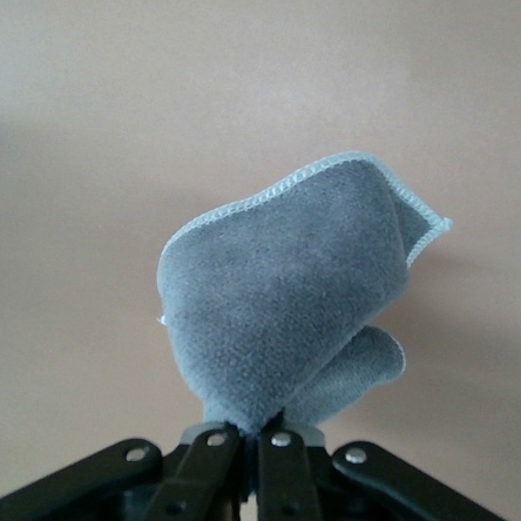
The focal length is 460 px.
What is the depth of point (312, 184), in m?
0.179
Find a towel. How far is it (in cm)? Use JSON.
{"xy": [275, 281], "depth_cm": 14.3}
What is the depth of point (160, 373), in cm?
45.5
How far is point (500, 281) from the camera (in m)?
0.389
